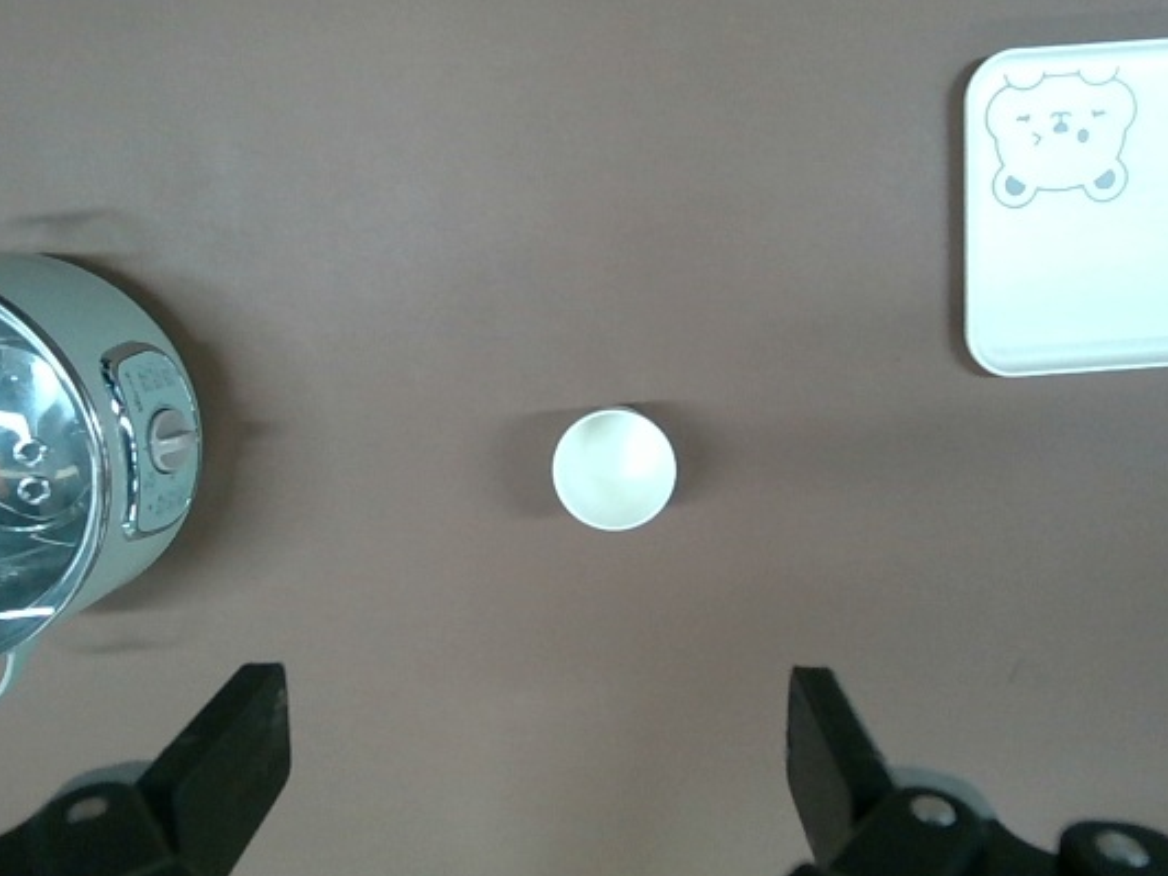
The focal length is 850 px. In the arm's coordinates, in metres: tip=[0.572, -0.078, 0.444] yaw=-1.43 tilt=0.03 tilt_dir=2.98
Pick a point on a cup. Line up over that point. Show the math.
Cup: pixel (615, 464)
Where the gripper would land: (580, 417)
Error right in the image ≈ 0.022 m
Error up in the image ≈ -0.032 m
Image right, in the arm's axes = (cos(yaw), sin(yaw)) = (cos(-1.43), sin(-1.43)) = (0.140, -0.990)
Image up, in the arm's axes = (-sin(yaw), cos(yaw)) = (0.990, 0.140)
Move = error right · image right + error up · image up = 0.022 · (0.140, -0.990) + (-0.032) · (0.990, 0.140) = (-0.029, -0.026) m
Goal = tip + move = (0.572, -0.078) + (-0.029, -0.026) = (0.543, -0.104) m
Distance to move = √((-0.029)² + (-0.026)²) = 0.039 m
Lined up already (within 0.02 m)? 0.039 ≥ 0.02, so no
